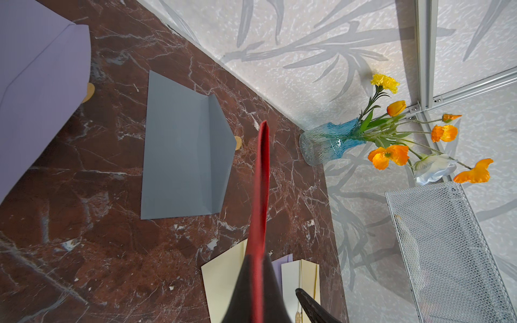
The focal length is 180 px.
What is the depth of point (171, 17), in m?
0.360
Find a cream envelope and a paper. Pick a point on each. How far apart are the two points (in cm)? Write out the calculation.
Cream envelope: at (219, 270), depth ≈ 29.9 cm
Paper: at (189, 150), depth ≈ 31.4 cm
Difference in the image plane ≈ 19.5 cm
Depth difference = 31.4 - 29.9 = 1.5 cm
Total distance = sqrt(difference in the image plane^2 + depth difference^2) = sqrt(19.5^2 + 1.5^2) = 19.6 cm
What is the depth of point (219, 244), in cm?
31.4
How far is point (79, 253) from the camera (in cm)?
18.7
